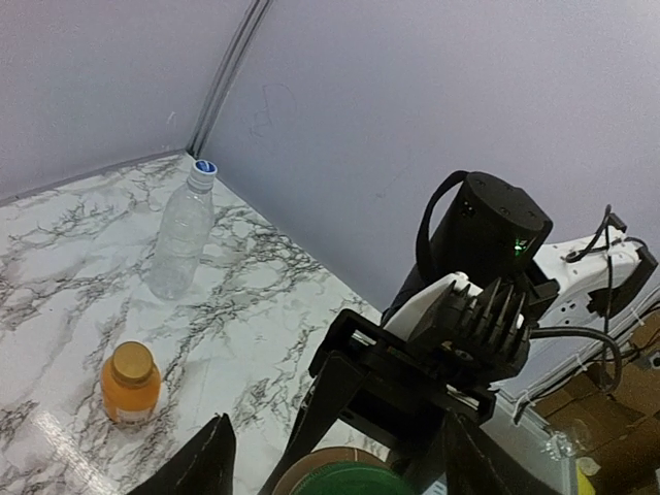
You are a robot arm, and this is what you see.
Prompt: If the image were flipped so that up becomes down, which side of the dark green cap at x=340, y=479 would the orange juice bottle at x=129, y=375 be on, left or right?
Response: left

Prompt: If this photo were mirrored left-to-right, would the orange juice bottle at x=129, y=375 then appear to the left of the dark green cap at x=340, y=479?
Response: no

